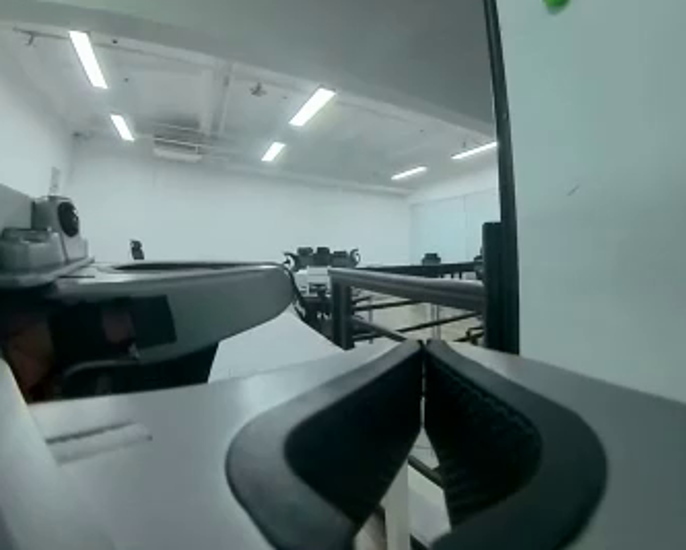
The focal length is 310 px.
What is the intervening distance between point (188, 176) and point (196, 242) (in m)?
1.072

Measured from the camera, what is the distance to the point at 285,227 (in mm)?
5438

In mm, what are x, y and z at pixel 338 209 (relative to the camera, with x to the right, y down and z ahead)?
(-94, -1102, 5315)

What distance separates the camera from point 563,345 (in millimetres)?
234

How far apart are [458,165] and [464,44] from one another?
2.845m

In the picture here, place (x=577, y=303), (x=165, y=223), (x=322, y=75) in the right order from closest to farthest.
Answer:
(x=577, y=303)
(x=322, y=75)
(x=165, y=223)

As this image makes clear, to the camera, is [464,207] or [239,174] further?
[239,174]

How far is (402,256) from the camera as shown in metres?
5.400

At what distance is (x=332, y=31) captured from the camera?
5.083ft

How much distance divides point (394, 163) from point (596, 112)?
495.5 centimetres

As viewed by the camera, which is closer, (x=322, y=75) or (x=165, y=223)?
(x=322, y=75)

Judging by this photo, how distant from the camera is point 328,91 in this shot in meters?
2.970

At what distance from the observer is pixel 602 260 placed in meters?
0.190

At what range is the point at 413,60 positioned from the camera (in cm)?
175.1

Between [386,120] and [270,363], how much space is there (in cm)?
416.7

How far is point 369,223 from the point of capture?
532.3 centimetres

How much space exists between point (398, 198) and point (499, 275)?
503.1 centimetres

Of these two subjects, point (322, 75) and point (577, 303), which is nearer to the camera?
point (577, 303)

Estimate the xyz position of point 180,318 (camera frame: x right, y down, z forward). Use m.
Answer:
(-0.063, 0.018, 0.125)

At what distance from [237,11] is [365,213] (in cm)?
406.4

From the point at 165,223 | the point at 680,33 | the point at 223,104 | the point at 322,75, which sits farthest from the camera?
the point at 165,223

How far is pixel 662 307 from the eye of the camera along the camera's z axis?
0.488ft

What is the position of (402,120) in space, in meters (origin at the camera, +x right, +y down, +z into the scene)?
(0.807, -2.277, 4.191)
